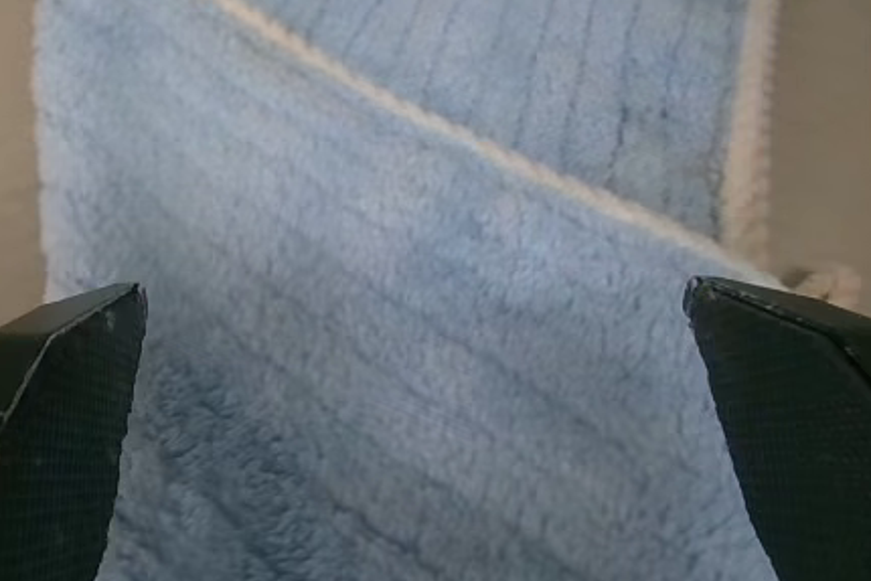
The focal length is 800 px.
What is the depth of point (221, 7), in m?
0.189
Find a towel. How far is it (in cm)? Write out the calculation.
Pixel: (371, 102)
Opposite edges: (49, 273), (758, 224)
Size in pixels = √((758 − 49)² + (273 − 224)²) = 711 px
Actual size ≈ 14.3 cm
Distance from the camera = focal length × actual size / size in pixels = 800 × 14.3 / 711 = 16.1 cm
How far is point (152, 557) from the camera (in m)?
0.113
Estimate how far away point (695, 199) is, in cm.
17.0
